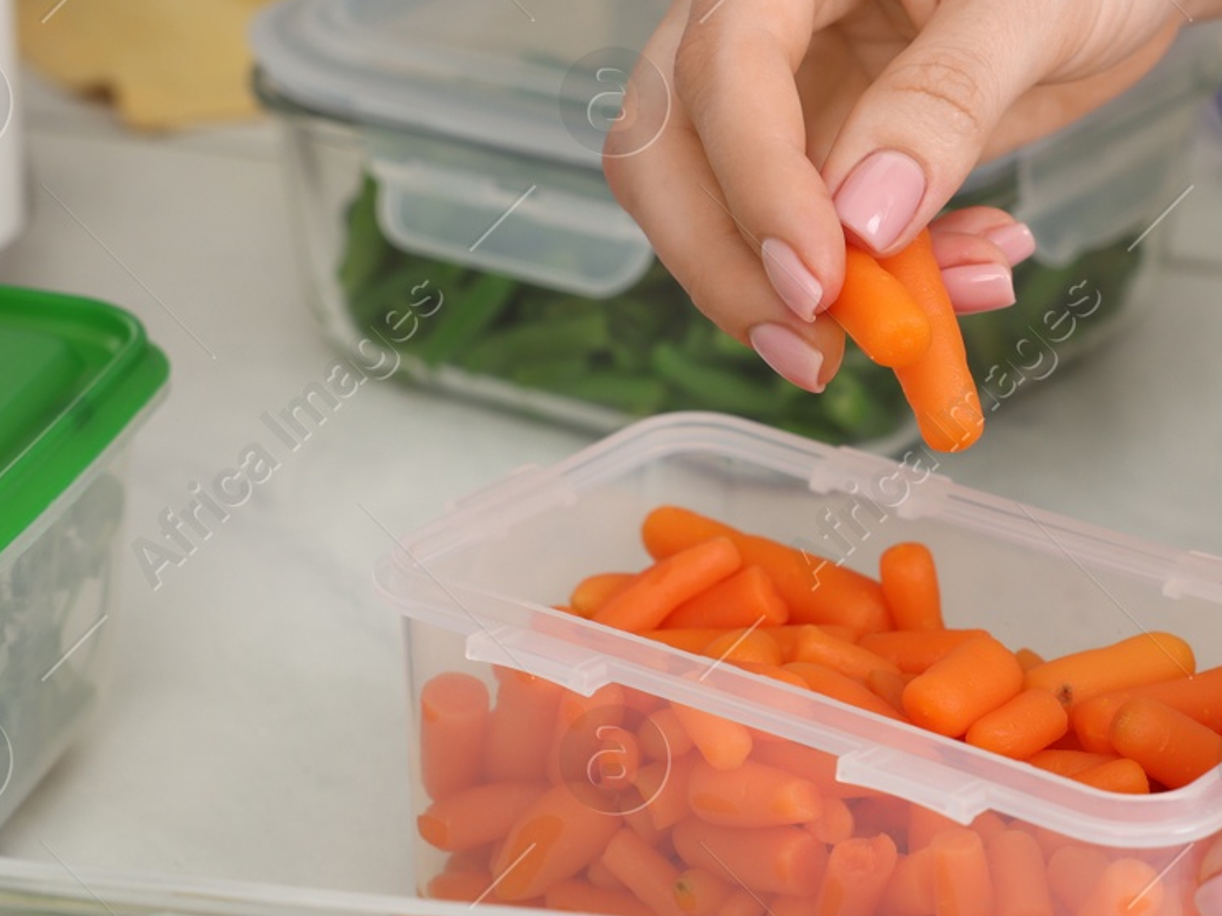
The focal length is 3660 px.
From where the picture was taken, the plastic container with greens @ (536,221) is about 76 cm away.
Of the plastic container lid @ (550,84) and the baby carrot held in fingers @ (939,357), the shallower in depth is the baby carrot held in fingers.
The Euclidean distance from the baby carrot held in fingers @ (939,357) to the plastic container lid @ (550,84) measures 18 cm.
